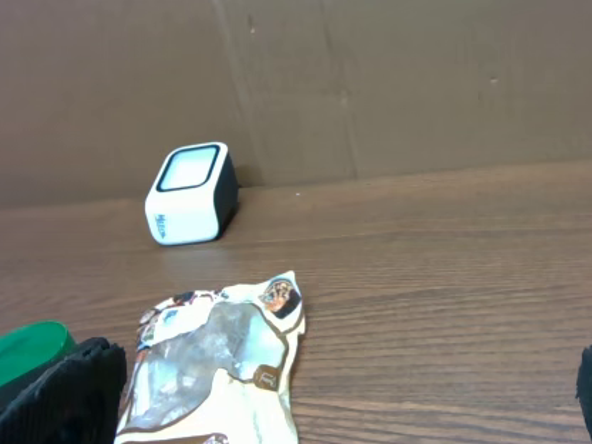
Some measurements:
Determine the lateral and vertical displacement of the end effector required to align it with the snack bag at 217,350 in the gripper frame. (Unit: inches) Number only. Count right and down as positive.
[-4.2, 6.9]
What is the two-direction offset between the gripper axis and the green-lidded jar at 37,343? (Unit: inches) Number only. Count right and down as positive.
[-8.2, 5.4]
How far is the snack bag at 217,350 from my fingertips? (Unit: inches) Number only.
11.1
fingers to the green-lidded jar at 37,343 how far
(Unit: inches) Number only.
11.5
